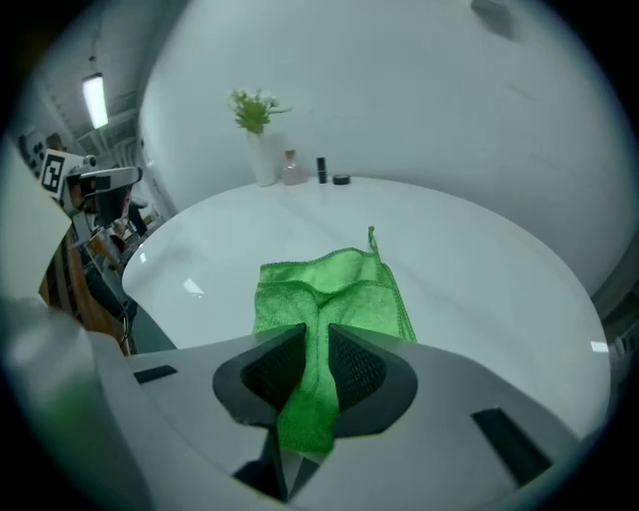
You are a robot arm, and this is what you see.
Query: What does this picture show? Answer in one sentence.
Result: A gripper holds a green cloth over a glossy white table, with a vase of flowers and a few small containers near the wall at the back.
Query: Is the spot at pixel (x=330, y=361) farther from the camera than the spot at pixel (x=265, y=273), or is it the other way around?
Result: It's the spot at pixel (x=265, y=273).
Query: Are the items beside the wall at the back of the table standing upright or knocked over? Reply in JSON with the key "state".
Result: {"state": "upright"}
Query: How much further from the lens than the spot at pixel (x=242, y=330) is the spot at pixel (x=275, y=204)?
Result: About 22.2 centimetres.
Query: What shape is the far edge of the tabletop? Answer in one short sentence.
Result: The far edge of the tabletop is curved.
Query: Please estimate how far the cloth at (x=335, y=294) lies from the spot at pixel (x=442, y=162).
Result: Roughly 45.5 centimetres in a straight line.
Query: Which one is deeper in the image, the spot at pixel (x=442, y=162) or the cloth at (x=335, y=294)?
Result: It would be the spot at pixel (x=442, y=162).
